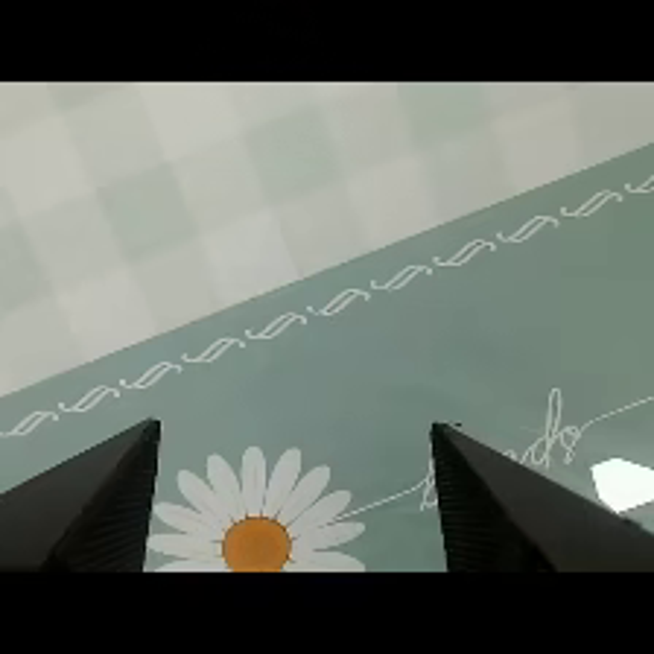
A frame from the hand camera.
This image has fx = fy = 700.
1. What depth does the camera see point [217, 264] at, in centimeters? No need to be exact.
The camera is 36 cm from point [217, 264].
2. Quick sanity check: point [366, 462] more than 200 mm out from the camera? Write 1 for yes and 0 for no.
1
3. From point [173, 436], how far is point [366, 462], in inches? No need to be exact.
Somewhere around 4 in.
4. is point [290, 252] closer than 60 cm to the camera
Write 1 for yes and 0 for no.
1
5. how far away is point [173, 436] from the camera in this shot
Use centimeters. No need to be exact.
Close to 38 cm.
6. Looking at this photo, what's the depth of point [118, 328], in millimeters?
It's about 361 mm away.
